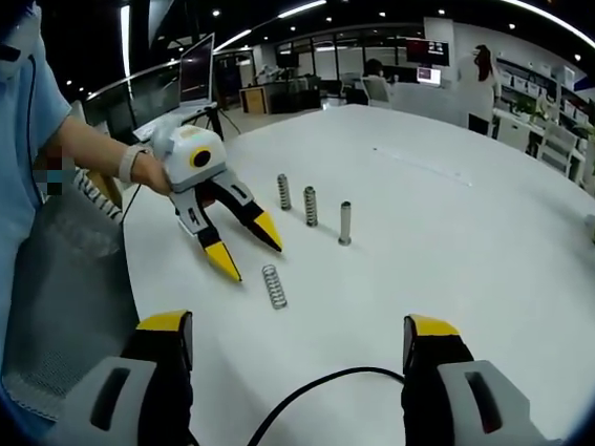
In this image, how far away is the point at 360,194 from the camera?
362mm

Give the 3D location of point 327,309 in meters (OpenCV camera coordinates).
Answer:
(0.030, 0.085, 0.208)

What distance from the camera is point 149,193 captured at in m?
0.476

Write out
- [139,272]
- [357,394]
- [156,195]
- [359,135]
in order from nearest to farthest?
[357,394] → [139,272] → [156,195] → [359,135]

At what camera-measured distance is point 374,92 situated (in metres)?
2.150

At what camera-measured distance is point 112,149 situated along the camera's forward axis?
23.0cm

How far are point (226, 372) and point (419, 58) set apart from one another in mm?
3595

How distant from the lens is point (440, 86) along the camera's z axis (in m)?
2.172

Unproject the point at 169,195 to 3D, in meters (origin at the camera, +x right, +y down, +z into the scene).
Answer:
(-0.158, -0.033, 0.241)

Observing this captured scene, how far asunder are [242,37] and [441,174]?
618.5cm

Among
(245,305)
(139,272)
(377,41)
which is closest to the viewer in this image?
(245,305)

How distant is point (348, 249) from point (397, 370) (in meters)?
0.157

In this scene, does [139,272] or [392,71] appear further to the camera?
[392,71]

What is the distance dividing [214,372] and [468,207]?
17.05 inches

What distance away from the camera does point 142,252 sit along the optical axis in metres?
0.301

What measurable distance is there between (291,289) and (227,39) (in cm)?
626.5

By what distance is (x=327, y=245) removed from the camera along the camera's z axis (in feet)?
0.916

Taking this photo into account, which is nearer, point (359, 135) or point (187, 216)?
point (187, 216)

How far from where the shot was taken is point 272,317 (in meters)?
0.206

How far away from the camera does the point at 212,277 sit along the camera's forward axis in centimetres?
25.3

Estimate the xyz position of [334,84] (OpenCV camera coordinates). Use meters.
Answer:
(0.872, -3.234, 4.432)

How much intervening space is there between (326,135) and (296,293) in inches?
21.36

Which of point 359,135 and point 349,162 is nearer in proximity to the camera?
point 349,162
